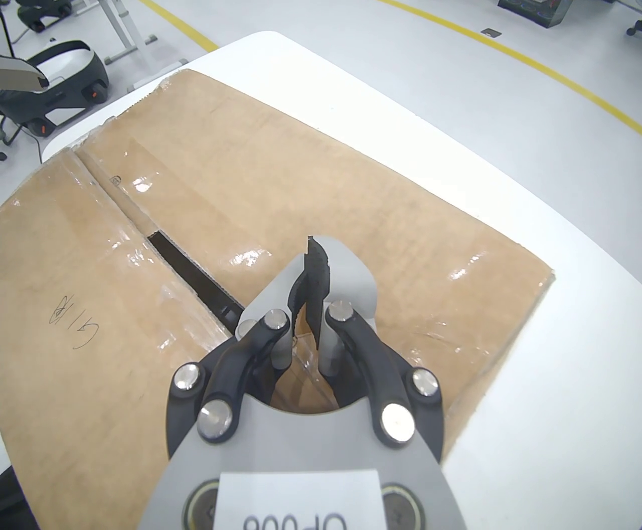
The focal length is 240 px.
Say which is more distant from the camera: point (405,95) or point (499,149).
point (405,95)
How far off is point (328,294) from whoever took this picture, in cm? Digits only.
9.3
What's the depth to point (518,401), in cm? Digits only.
21.3
